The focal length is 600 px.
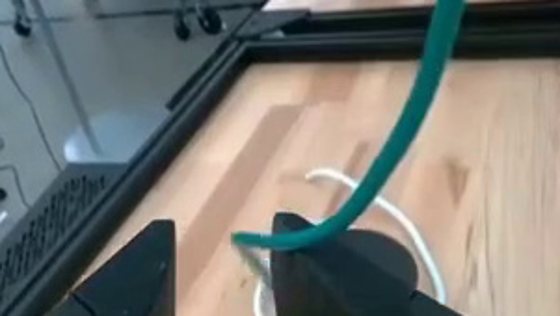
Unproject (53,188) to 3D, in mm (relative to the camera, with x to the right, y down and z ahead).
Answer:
(-320, 44, 813)

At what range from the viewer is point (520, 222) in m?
0.364

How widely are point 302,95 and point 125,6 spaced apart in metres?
2.846

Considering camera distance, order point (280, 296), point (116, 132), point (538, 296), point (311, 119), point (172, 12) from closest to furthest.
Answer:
point (280, 296) → point (538, 296) → point (311, 119) → point (116, 132) → point (172, 12)

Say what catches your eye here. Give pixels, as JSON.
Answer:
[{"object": "strand", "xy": [423, 79]}]

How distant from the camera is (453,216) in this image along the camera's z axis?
37.7 centimetres

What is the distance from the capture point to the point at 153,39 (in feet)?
8.834

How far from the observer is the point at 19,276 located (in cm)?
67.6

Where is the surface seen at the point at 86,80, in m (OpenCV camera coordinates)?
(-0.832, -0.332, 2.492)

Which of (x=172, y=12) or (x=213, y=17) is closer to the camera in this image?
(x=213, y=17)

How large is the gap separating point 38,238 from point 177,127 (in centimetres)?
34.7

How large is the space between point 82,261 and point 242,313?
4.68 inches

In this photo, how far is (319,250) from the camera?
0.091 metres

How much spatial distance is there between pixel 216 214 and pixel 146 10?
2808 millimetres

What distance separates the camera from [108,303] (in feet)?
0.224

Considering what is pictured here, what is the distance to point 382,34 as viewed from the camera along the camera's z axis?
549mm

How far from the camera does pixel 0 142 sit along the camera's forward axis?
7.091ft

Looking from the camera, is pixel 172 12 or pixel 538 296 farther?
pixel 172 12
